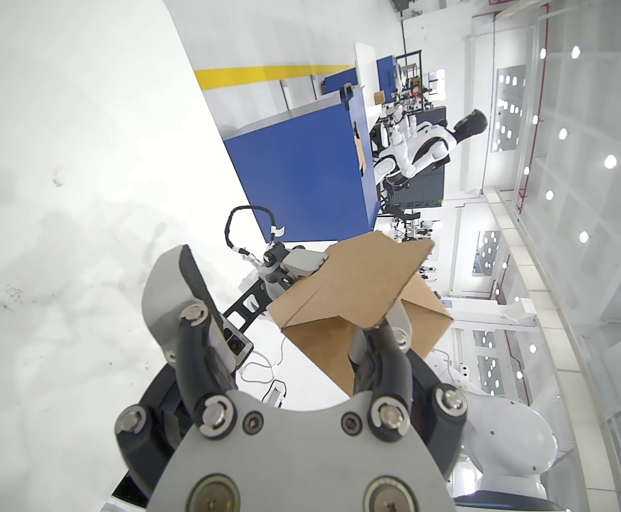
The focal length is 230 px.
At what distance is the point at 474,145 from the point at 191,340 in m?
7.937

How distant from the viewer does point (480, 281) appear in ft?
21.133

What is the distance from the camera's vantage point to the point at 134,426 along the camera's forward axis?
2.58 inches

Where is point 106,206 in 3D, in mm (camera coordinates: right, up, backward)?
(-263, 74, -298)

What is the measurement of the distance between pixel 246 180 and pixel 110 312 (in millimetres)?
1011

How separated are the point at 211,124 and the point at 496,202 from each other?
7886mm

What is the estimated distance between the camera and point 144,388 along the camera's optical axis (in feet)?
1.121

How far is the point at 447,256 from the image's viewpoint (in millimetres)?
6590

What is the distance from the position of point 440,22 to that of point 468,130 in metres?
5.958

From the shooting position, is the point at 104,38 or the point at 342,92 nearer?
the point at 104,38

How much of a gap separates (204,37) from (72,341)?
1.663 m

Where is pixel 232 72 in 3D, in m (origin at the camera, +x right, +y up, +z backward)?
(-0.441, 1.189, -1.395)

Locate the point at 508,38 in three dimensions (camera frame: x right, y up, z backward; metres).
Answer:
(4.788, 5.218, -4.686)

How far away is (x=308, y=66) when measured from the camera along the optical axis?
2271mm

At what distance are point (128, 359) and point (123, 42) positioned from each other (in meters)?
0.457

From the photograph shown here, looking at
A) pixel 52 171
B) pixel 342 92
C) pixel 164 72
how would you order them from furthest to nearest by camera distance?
pixel 342 92 > pixel 164 72 > pixel 52 171

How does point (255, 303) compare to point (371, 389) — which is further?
point (255, 303)

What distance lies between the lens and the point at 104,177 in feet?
0.966

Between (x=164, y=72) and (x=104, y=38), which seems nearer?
(x=104, y=38)

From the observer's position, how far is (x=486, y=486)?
1.066ft

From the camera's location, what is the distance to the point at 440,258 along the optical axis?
6.660 m

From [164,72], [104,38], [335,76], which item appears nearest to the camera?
[104,38]

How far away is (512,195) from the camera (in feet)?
19.799
